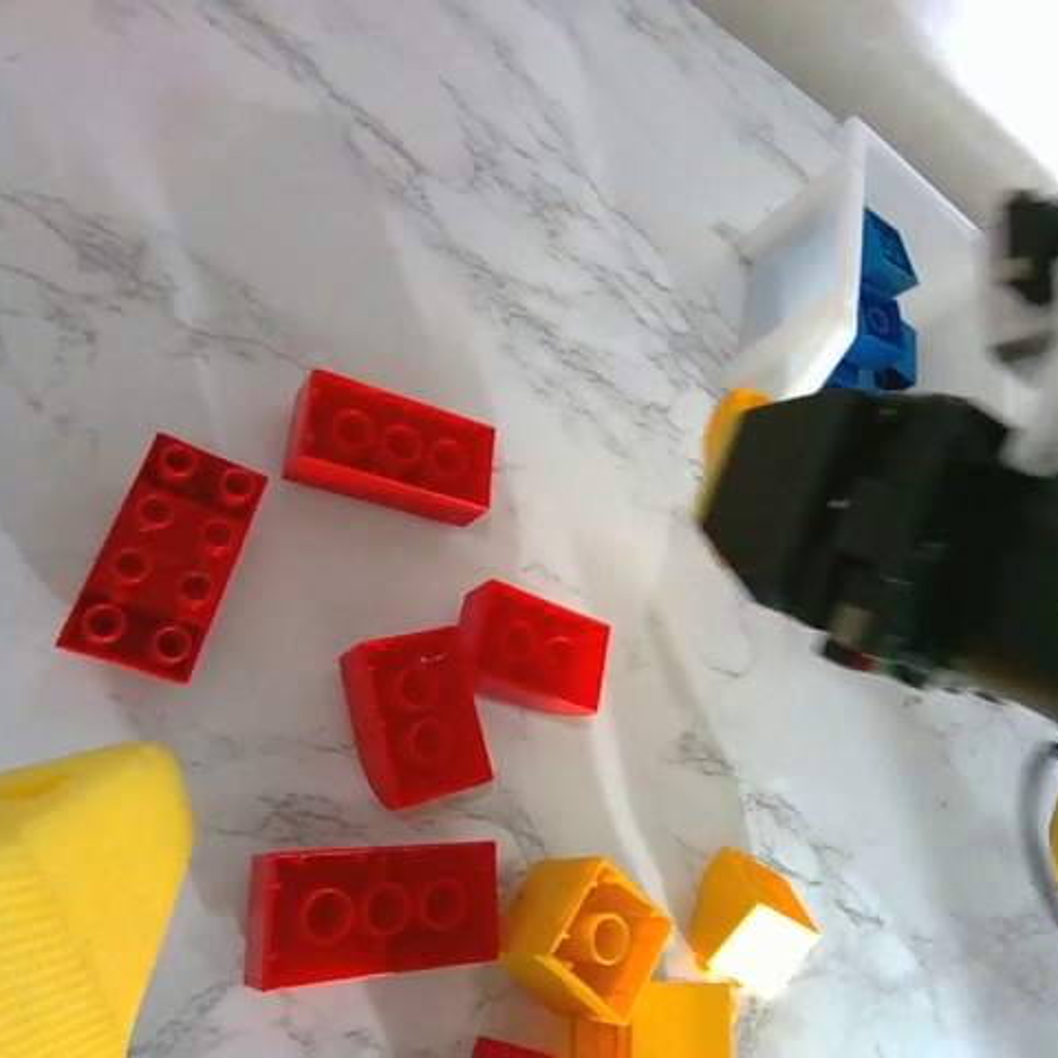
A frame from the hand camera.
To move the blue lego near (887, 270) onto the spot of the long red lego near (146, 605) by the shortest path, which way does it go in the image, right or left? left
If each half of the frame held a separate inventory, which half's inventory, right or left, would be missing the small yellow cube near (754, 931)? left
Which would survive longer if the image were gradually cropped from the left: the blue lego near (887, 270) or the long red lego near (146, 605)? the blue lego
Sliding the small yellow cube near (754, 931) straight sideways out of the frame, which way is the longer trip, right or left? left
